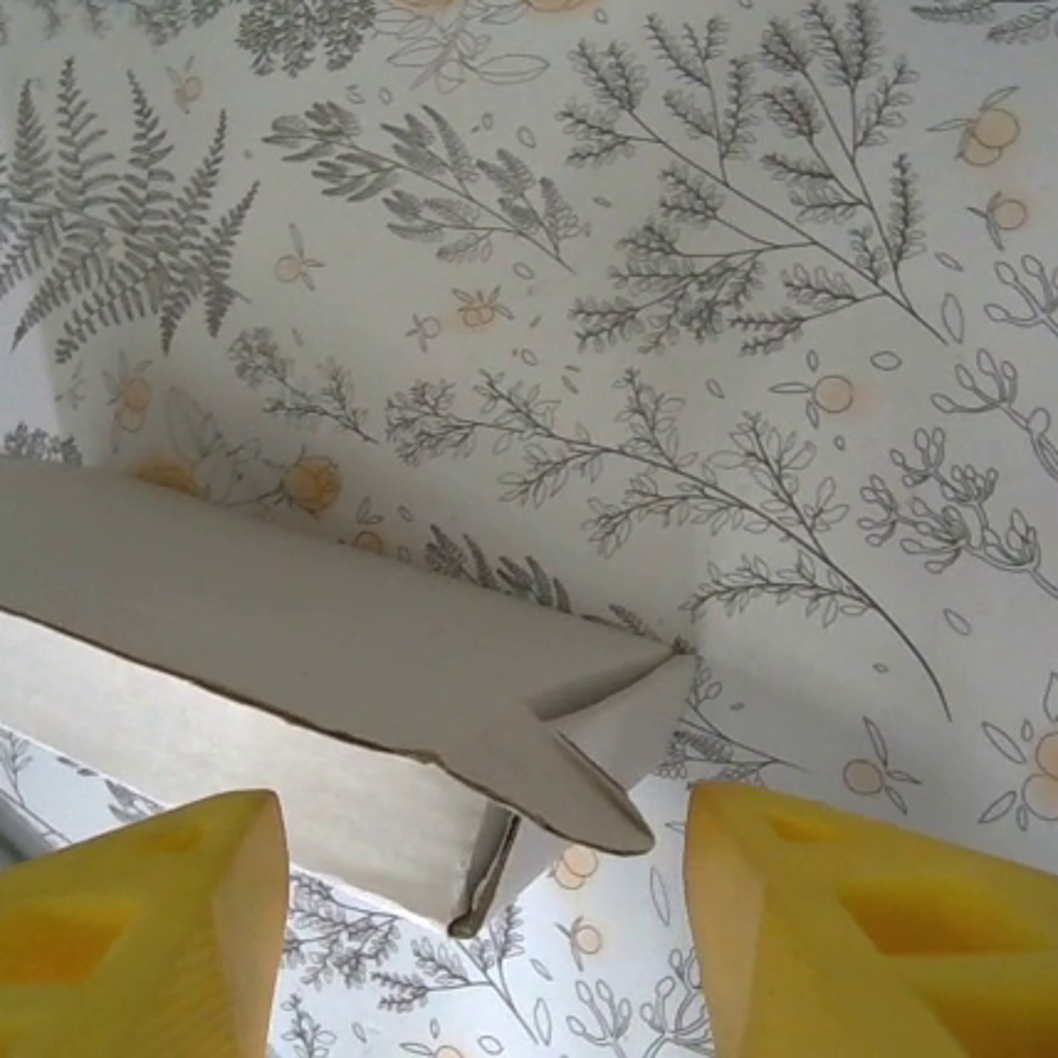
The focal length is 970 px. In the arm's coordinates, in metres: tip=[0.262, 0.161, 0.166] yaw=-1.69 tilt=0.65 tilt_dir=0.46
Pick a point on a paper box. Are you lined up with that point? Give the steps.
Paper box: pixel (443, 730)
Spot straight below the gripper: (549, 786)
Gap right in the image ≈ -0.013 m
Gap up in the image ≈ 0.006 m
Image right, in the arm's axes = (cos(yaw), sin(yaw)) = (cos(-1.69), sin(-1.69)) = (-0.119, -0.993)
Image up, in the arm's axes = (-sin(yaw), cos(yaw)) = (0.993, -0.119)
Move = gap right × image right + gap up × image up = -0.013 × (-0.119, -0.993) + 0.006 × (0.993, -0.119) = (0.008, 0.012) m
New position = tip + move = (0.262, 0.161) + (0.008, 0.012) = (0.270, 0.173) m
Length of the move = √(0.008² + 0.012²) = 0.014 m
Lined up (within 0.02 m)? 0.014 < 0.02, so yes
